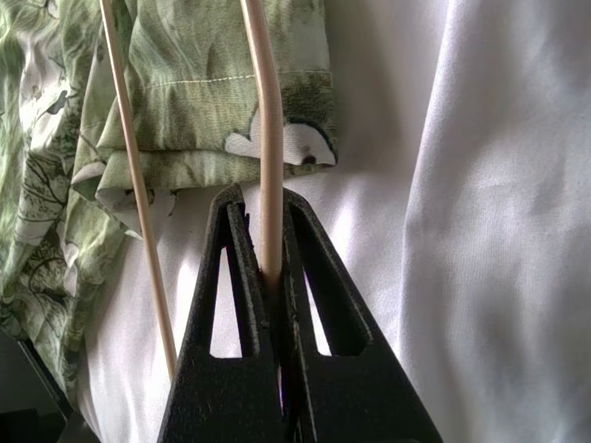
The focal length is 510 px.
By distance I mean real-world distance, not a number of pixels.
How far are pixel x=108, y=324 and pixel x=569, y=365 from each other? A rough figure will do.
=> Estimated: 8in.
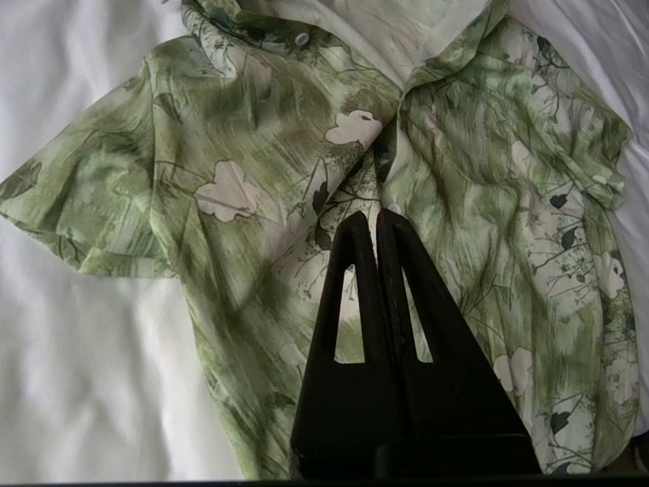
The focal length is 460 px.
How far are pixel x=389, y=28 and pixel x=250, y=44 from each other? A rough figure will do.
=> Estimated: 6in.
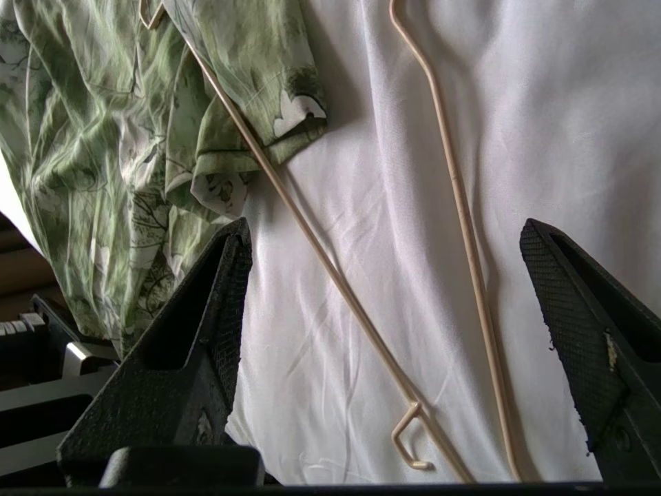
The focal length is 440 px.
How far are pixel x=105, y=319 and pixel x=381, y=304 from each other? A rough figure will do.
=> Estimated: 16in.
